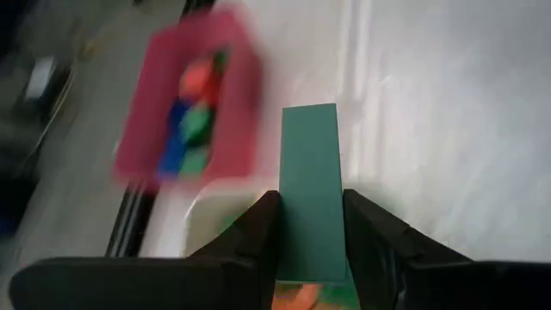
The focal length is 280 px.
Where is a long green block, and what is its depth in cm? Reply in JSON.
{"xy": [312, 254], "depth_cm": 9.0}
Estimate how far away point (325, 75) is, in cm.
28.3
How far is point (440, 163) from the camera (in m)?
0.210
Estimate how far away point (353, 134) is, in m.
0.249
